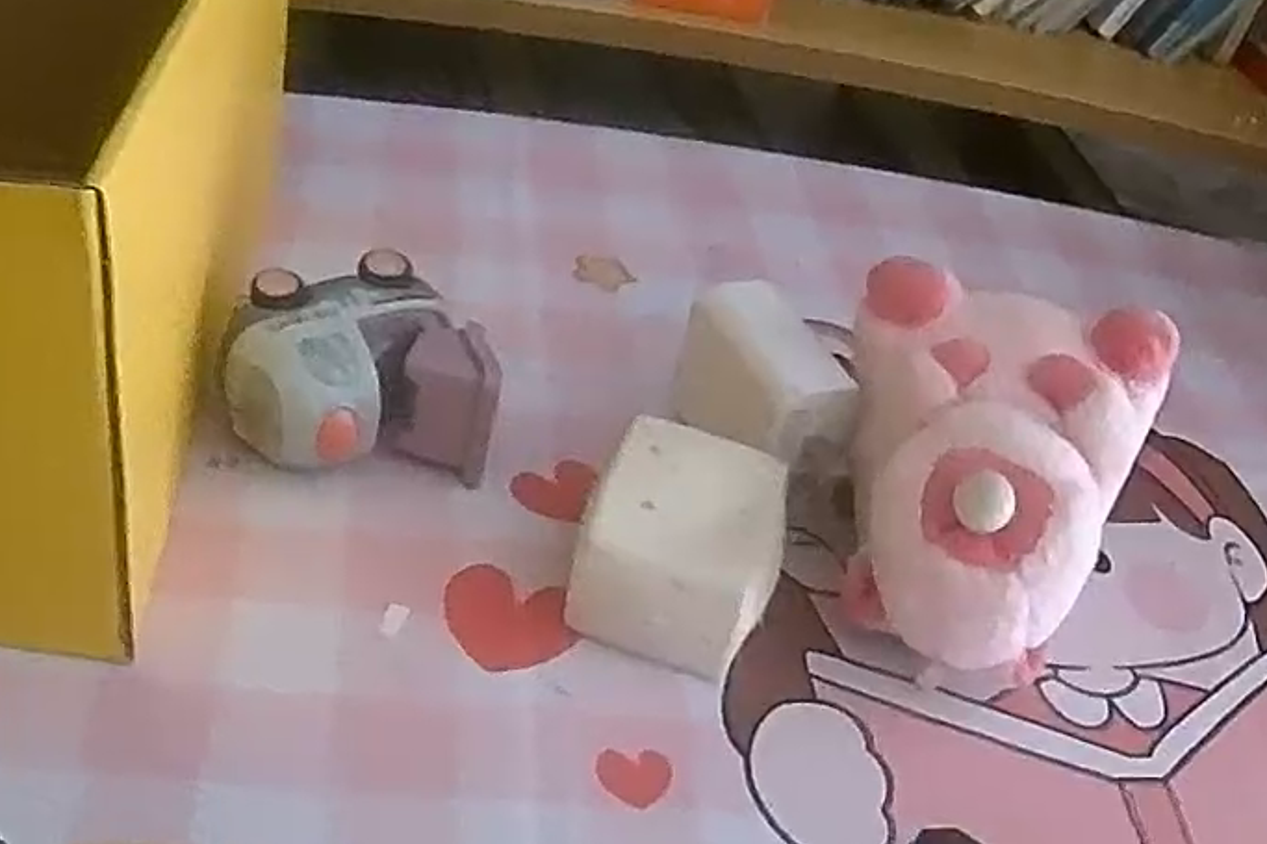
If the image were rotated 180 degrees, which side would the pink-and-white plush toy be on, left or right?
Left
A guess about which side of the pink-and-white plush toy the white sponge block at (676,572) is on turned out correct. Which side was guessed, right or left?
Left
